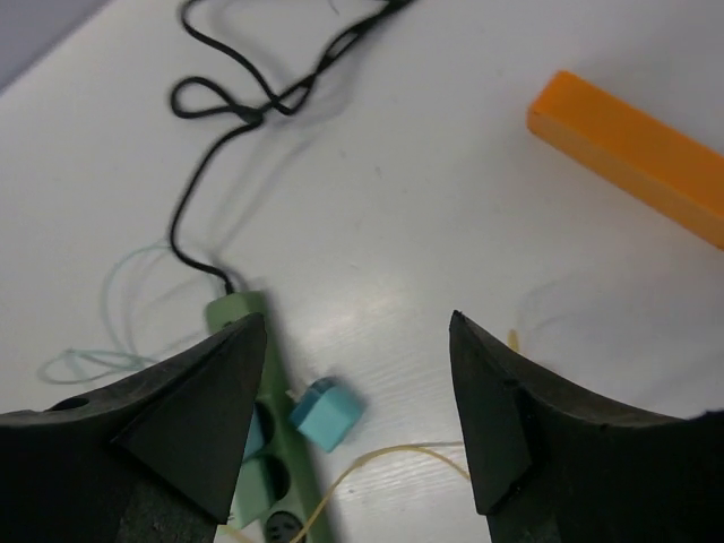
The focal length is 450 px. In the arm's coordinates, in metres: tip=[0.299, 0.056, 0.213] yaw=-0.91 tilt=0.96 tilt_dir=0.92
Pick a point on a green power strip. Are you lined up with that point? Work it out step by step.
Green power strip: at (298, 494)
Where the gripper would land if it went straight down: (458, 303)
Error right in the image ≈ -0.122 m
Error up in the image ≈ -0.155 m
Image right, in the arm's axes = (cos(yaw), sin(yaw)) = (cos(-0.91), sin(-0.91)) = (0.614, -0.790)
Image up, in the arm's axes = (-sin(yaw), cos(yaw)) = (0.790, 0.614)
Move = error right · image right + error up · image up = -0.122 · (0.614, -0.790) + (-0.155) · (0.790, 0.614) = (-0.197, 0.001) m
Target = tip + move = (0.299, 0.056) + (-0.197, 0.001) = (0.102, 0.057) m
Length of the move = √((-0.197)² + 0.001²) = 0.197 m
Lined up (within 0.02 m)? 0.197 ≥ 0.02, so no
